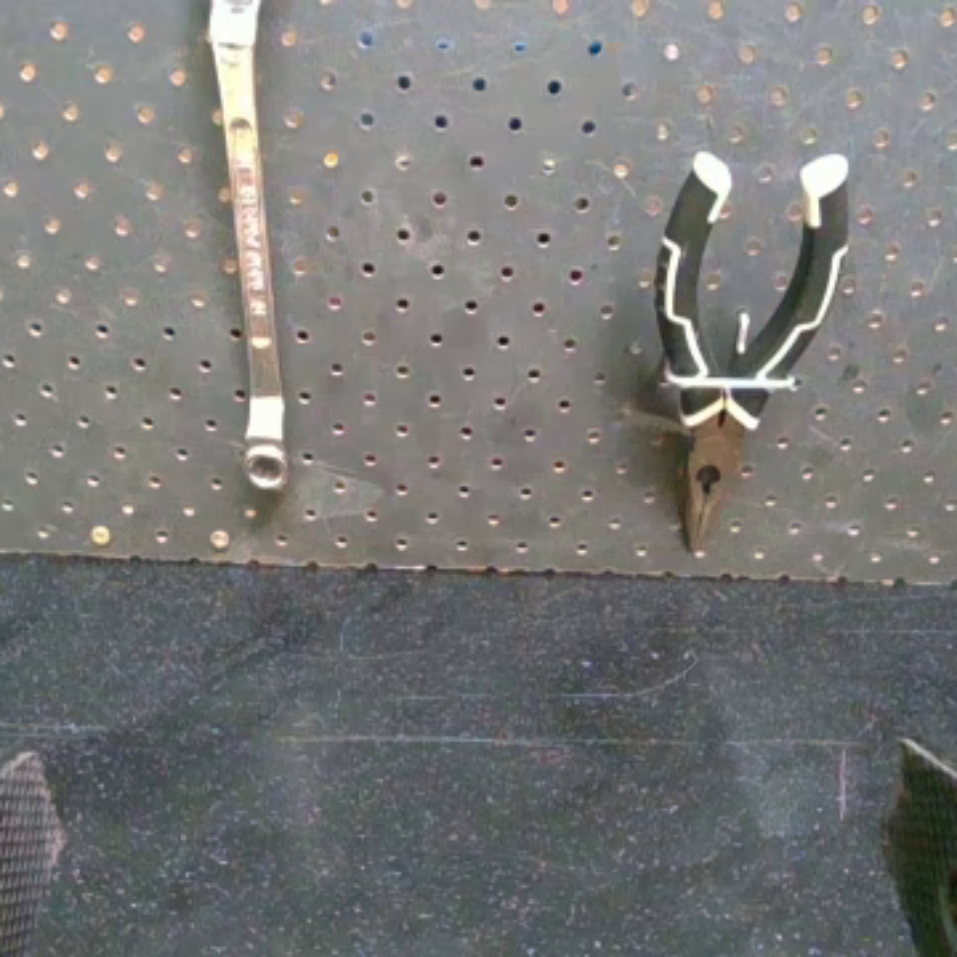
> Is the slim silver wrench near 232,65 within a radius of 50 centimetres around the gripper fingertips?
yep
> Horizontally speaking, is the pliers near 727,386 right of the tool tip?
yep
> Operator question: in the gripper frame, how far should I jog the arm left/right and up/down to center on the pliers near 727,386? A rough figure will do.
Move 8 centimetres to the right and 3 centimetres down.
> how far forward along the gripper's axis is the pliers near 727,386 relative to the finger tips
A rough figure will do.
Still 22 centimetres.
